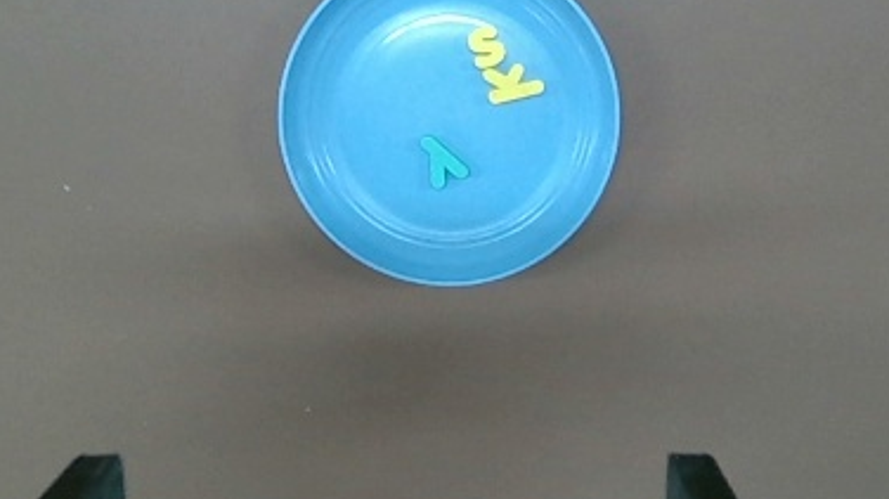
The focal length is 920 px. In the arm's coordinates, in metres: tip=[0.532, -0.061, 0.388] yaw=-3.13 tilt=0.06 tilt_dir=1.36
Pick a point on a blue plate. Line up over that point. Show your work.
Blue plate: at (452, 107)
Where the gripper would land: (447, 139)
Gap right in the image ≈ 0.004 m
Gap up in the image ≈ 0.019 m
Image right, in the arm's axes = (cos(yaw), sin(yaw)) = (cos(-3.13), sin(-3.13)) = (-1.000, -0.012)
Image up, in the arm's axes = (-sin(yaw), cos(yaw)) = (0.012, -1.000)
Move = gap right × image right + gap up × image up = 0.004 × (-1.000, -0.012) + 0.019 × (0.012, -1.000) = (-0.004, -0.019) m
New position = tip + move = (0.532, -0.061) + (-0.004, -0.019) = (0.528, -0.080) m
Length of the move = √((-0.004)² + (-0.019)²) = 0.019 m
Lined up to begin with (within 0.02 m)? 0.019 < 0.02, so yes
